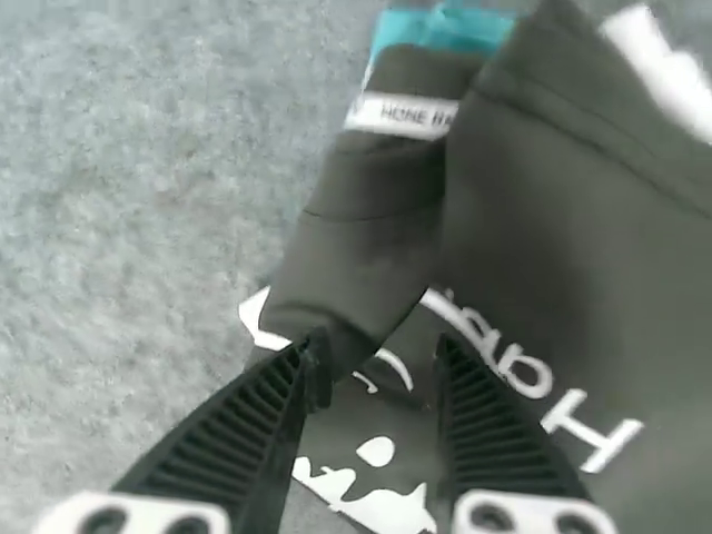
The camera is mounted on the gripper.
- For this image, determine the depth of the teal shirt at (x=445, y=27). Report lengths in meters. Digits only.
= 0.15
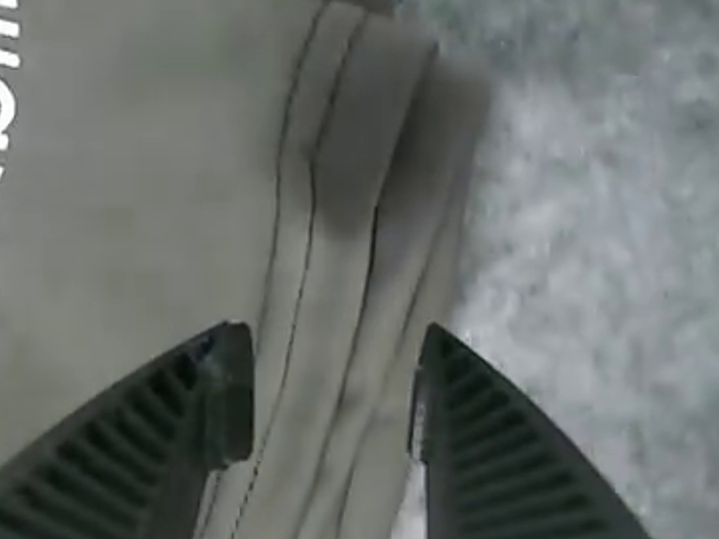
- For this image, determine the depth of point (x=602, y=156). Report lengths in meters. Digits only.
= 0.18
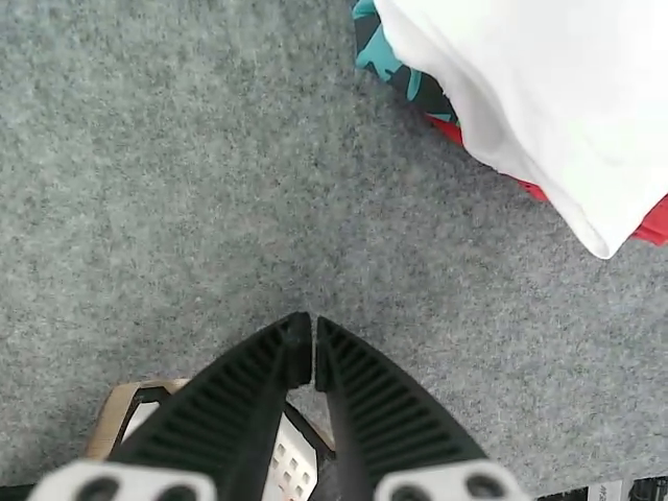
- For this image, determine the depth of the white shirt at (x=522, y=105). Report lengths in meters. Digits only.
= 0.16
